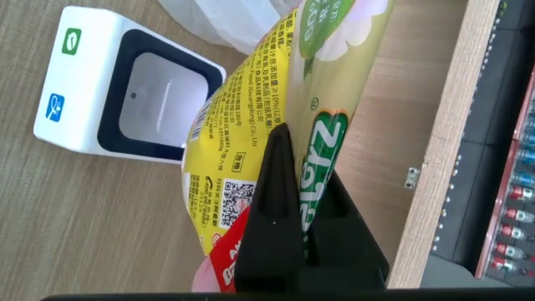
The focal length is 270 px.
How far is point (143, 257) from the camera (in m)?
0.304
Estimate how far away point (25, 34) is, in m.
0.179
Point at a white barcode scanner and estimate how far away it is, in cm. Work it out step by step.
Pixel: (125, 97)
Opposite edges: (114, 156), (147, 29)
Size in pixels = √((147 - 114)² + (156 - 29)²) = 131 px
Physical size ≈ 8.9 cm
Distance = focal length × physical size / size in pixels = 270 × 8.9 / 131 = 18.3 cm
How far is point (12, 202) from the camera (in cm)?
19.6
